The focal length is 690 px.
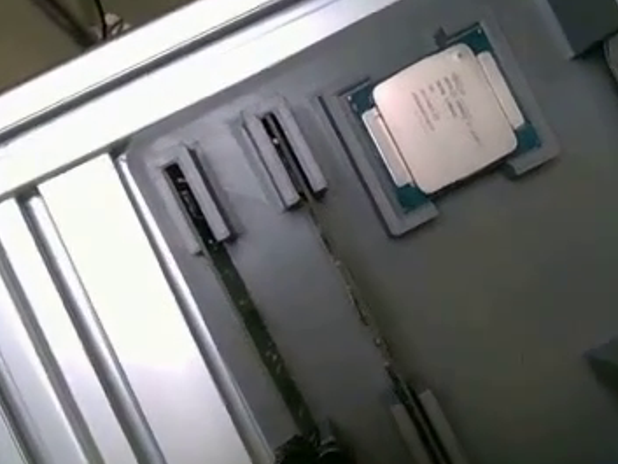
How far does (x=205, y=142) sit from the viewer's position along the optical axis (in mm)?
250

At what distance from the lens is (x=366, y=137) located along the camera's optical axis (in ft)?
0.79

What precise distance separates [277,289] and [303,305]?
0.01 m

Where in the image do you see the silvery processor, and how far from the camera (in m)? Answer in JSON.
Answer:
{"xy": [450, 116], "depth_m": 0.239}

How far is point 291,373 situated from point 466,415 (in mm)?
65

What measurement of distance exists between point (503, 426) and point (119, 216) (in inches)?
6.29

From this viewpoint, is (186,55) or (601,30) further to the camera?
(186,55)

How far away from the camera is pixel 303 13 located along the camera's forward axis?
10.36 inches

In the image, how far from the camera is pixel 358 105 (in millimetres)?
241

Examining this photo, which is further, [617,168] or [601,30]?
[617,168]

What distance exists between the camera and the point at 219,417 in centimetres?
25.4

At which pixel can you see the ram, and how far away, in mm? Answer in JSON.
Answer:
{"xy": [251, 319], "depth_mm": 241}

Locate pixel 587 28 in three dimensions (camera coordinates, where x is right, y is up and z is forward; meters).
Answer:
(0.092, 0.067, 0.240)

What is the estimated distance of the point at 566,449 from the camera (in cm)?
25.0

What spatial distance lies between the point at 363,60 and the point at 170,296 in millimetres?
111

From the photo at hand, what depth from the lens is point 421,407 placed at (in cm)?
22.9

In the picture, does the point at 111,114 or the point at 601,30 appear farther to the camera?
the point at 111,114

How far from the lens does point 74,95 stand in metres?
0.25

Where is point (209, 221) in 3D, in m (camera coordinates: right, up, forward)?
(-0.033, 0.003, 0.226)
